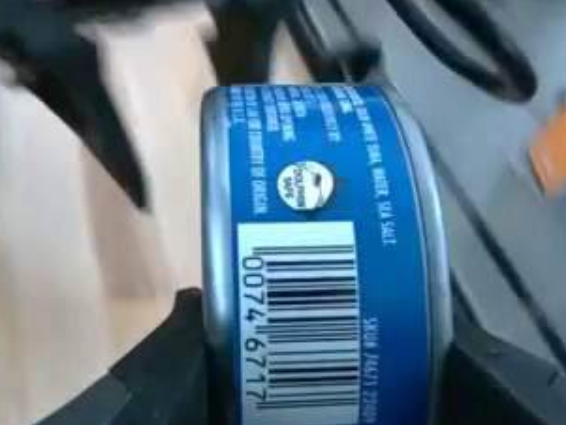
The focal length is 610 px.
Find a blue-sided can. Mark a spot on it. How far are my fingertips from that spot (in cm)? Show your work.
Where the fingertips would meet: pixel (314, 321), depth ≈ 10.9 cm
Blue-sided can: pixel (328, 283), depth ≈ 8.4 cm
Forward = object depth - fingertip depth = 8.4 - 10.9 = -2.5 cm
Right of the fingertips ≈ -0.1 cm
Down from the fingertips ≈ -1.0 cm
Straight-line distance = √(forward² + right² + down²) = √((-2.5)² + (-0.1)² + (-1.0)²) = 2.7 cm
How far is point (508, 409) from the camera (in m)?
0.07
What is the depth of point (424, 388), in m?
0.08
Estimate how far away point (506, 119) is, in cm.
285.5
